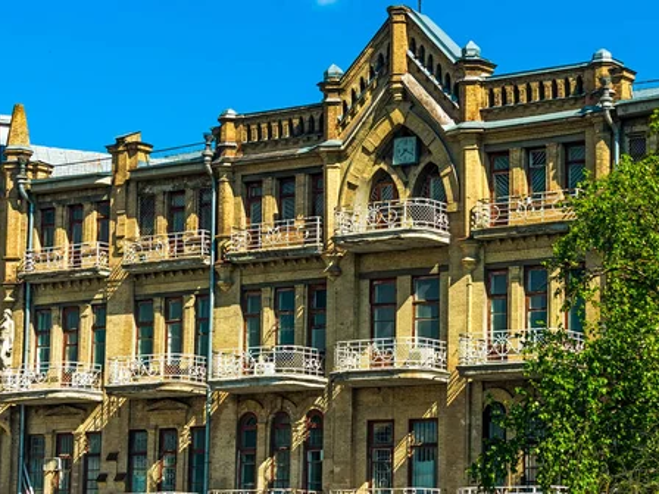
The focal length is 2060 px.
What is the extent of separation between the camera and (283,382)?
58420 millimetres

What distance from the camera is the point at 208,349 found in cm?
6203

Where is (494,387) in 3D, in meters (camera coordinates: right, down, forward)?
(4.50, 3.82, 55.93)

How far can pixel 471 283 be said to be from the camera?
56.7 m

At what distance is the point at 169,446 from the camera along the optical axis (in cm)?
6264

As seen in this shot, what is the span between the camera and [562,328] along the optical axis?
51639 mm

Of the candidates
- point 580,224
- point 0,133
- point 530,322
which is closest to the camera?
point 580,224

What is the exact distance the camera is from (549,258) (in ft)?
182

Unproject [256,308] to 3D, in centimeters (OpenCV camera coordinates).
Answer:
(-218, 183, 6165)

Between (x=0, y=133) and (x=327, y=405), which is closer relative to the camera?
(x=327, y=405)

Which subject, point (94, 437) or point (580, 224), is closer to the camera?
point (580, 224)

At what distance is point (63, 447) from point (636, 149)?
21.4 metres

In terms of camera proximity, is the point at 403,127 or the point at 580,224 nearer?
the point at 580,224

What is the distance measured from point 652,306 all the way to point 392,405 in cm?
1598

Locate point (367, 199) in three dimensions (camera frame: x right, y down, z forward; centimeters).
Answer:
(109, -139, 5981)

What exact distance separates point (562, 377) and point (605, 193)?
4076 millimetres

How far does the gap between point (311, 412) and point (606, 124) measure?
1234 centimetres

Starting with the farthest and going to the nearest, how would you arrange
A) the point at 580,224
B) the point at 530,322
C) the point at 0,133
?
the point at 0,133, the point at 530,322, the point at 580,224

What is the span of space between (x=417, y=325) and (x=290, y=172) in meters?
6.54

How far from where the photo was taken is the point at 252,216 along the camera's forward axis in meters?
62.3

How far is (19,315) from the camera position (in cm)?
6696

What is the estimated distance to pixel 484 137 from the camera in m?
57.2

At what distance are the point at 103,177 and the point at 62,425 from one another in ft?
26.1
